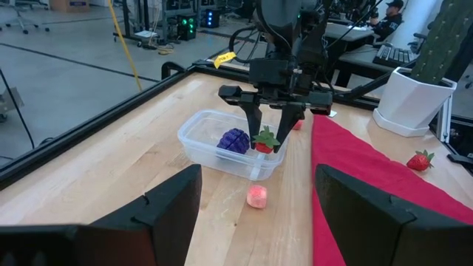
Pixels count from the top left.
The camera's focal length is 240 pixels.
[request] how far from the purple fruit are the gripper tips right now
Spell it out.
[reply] twenty-nine centimetres
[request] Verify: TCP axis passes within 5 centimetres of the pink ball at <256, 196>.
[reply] no
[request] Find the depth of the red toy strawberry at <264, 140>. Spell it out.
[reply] thirty-six centimetres
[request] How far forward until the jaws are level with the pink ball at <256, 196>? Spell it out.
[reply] eighteen centimetres
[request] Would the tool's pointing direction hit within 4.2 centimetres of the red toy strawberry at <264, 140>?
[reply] no
